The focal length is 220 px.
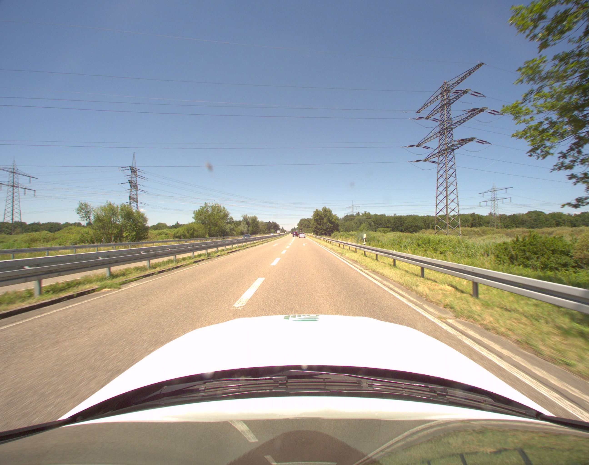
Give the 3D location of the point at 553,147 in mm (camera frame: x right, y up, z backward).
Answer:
(7023, 2291, -6066)

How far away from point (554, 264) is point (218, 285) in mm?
21646

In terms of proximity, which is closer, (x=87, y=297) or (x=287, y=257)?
(x=87, y=297)

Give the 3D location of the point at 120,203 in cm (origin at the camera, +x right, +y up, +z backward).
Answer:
(-2806, 435, -3474)

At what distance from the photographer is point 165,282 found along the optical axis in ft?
23.4

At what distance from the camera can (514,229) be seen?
79.4 metres

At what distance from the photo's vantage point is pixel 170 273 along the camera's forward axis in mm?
8728

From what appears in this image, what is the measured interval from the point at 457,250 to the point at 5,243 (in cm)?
6678

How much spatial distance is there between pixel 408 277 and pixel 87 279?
10.4 metres

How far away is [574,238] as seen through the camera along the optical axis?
55.4ft

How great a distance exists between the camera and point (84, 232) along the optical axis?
35.1m

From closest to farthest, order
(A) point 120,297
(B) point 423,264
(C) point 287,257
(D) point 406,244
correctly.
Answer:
(A) point 120,297, (B) point 423,264, (C) point 287,257, (D) point 406,244

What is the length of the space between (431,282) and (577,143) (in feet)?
19.5

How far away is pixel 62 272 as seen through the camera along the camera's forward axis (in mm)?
5835

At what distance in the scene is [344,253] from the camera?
1418 cm

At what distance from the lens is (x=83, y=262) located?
23.4 ft

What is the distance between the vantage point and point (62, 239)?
34.9 meters

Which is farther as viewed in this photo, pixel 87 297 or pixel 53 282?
pixel 53 282

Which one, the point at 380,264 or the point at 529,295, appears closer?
the point at 529,295

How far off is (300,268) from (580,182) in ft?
26.8

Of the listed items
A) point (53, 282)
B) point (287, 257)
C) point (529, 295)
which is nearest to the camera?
point (529, 295)

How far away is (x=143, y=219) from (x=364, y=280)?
137 feet

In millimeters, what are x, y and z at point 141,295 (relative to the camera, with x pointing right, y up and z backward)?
(-3994, -1614, -5607)
